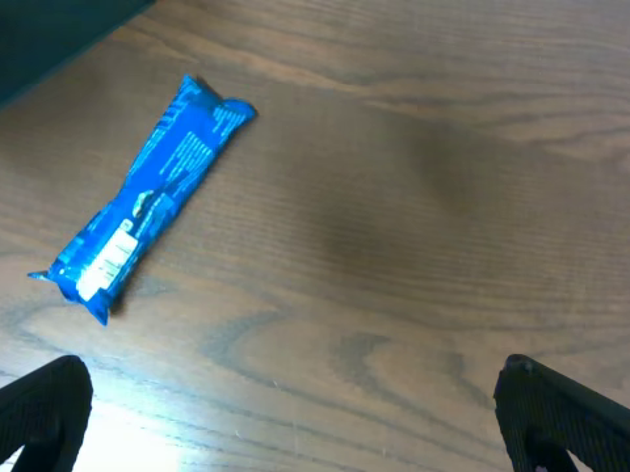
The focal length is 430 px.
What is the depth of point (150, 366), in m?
0.290
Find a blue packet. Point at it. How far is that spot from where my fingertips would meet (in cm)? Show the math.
Where the fingertips would meet: at (286, 390), depth ~ 9.5 cm
Blue packet: at (202, 118), depth ~ 28.6 cm
Ahead = object depth - fingertip depth = 28.6 - 9.5 = 19.1 cm
Right of the fingertips ~ -5.7 cm
Down from the fingertips ~ -11.2 cm
Total distance = sqrt(ahead**2 + right**2 + down**2) = sqrt(19.1**2 + (-5.7)**2 + (-11.2)**2) = 22.9 cm
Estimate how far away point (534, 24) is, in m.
0.384
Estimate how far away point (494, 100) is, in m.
0.362
